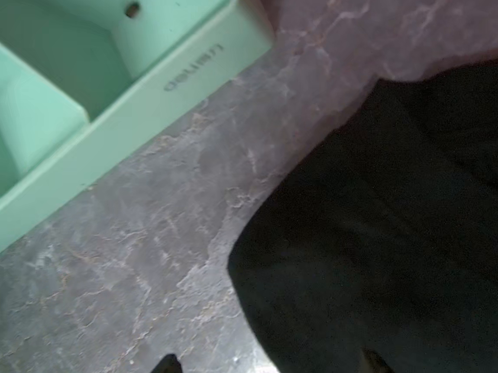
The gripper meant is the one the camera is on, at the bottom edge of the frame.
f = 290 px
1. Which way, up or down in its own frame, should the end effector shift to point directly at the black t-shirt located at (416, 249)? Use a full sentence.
In gripper coordinates, the vertical direction toward the black t-shirt located at (416, 249) is up.
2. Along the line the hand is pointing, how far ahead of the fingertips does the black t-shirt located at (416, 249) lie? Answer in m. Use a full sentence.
To be level with the black t-shirt located at (416, 249), the gripper must still advance 0.034 meters.
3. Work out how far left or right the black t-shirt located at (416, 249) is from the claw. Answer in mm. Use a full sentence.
In the left-right direction, the black t-shirt located at (416, 249) is displaced from the claw by 59 millimeters right.
